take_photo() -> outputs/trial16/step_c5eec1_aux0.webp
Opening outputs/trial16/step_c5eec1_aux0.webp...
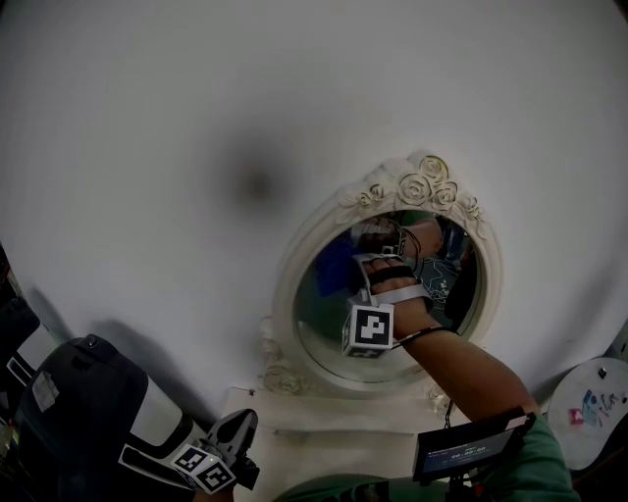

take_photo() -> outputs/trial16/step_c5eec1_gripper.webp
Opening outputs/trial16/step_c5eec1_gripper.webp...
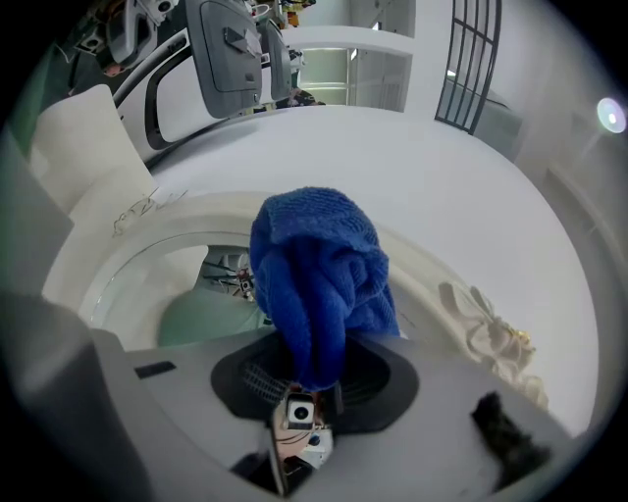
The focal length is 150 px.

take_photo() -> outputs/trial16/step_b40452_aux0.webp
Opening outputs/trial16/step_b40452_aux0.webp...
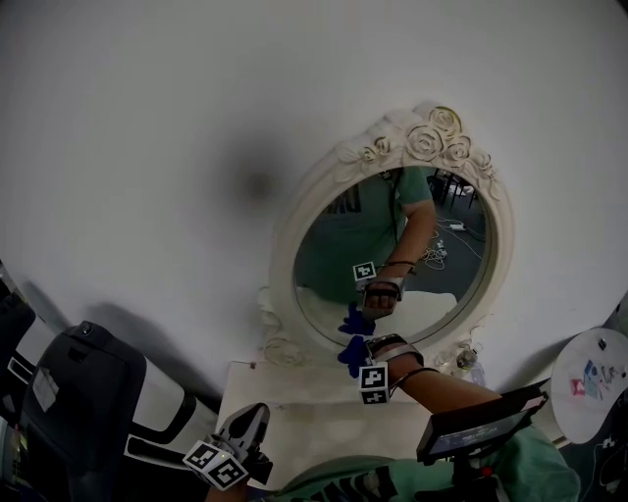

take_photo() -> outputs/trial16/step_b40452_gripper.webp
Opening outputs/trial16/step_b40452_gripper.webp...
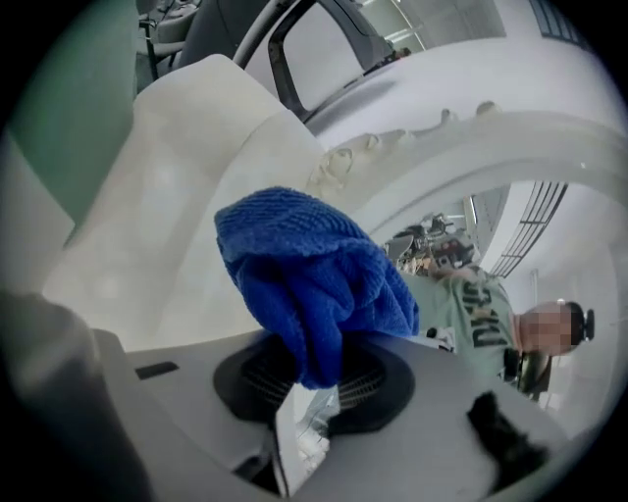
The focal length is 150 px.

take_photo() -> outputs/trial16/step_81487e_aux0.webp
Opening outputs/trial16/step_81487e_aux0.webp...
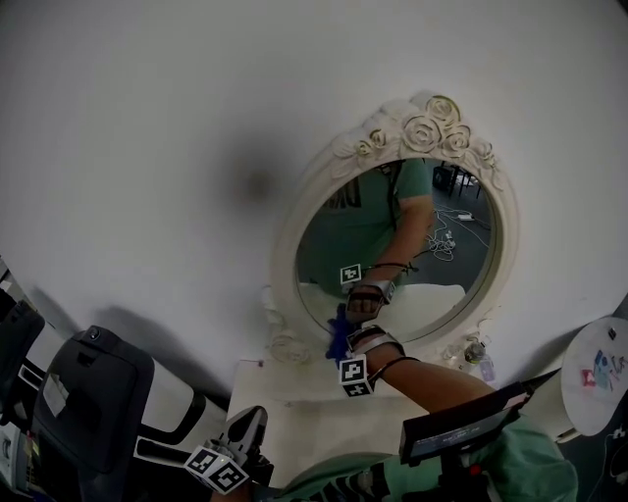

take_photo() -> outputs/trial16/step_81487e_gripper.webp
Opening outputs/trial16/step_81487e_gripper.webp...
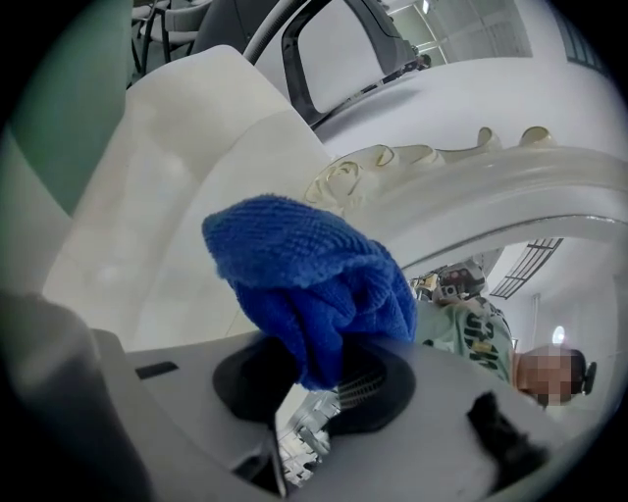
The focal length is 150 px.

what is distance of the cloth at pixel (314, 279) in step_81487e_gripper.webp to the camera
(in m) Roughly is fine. 0.07m.
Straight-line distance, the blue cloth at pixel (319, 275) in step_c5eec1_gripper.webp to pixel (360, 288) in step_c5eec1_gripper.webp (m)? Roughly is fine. 0.03m.
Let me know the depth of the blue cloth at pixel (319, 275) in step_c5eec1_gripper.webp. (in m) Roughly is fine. 0.08m.
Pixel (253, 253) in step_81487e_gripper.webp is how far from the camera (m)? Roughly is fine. 0.07m.
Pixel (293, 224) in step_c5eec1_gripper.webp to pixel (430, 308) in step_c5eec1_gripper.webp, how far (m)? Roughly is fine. 0.11m.
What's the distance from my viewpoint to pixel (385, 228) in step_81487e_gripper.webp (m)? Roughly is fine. 0.10m.
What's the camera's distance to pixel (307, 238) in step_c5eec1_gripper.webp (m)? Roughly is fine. 0.08m.
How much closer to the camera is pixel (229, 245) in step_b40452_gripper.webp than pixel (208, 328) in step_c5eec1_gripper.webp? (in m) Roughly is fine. 0.38m.
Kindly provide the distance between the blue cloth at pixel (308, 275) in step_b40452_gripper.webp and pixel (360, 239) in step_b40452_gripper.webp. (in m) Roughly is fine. 0.03m.
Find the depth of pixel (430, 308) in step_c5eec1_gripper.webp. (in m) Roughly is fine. 0.09m.
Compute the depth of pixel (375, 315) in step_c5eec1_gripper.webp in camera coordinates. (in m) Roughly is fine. 0.09m.
